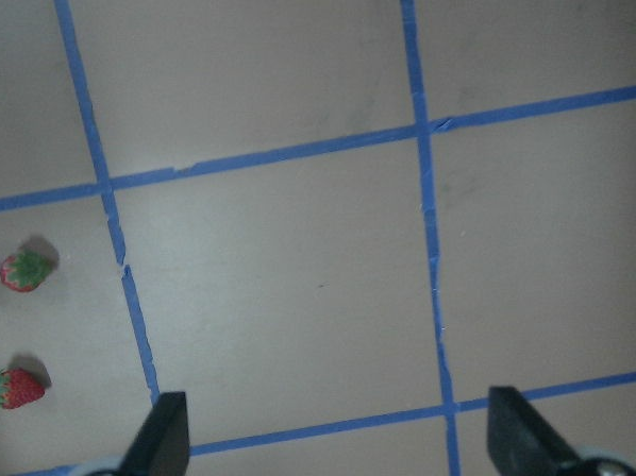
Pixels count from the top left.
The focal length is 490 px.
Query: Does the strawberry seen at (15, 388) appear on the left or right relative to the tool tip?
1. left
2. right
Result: 1
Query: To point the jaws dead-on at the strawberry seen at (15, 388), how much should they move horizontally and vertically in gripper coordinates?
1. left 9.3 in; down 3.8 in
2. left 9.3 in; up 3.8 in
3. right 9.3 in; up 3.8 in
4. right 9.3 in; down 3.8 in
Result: 1
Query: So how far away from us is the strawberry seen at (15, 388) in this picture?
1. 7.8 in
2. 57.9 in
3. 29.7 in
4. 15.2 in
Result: 4
